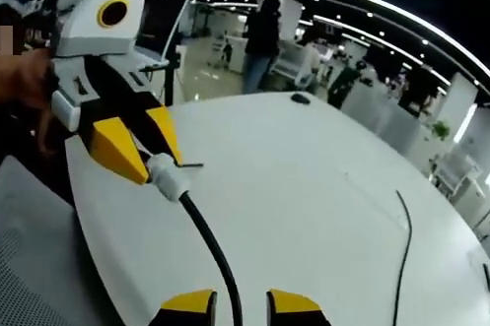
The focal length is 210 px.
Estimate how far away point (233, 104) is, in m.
0.710
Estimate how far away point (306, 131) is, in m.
0.672
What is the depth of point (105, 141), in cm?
10.4
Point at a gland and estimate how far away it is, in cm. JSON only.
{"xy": [163, 175], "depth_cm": 11.8}
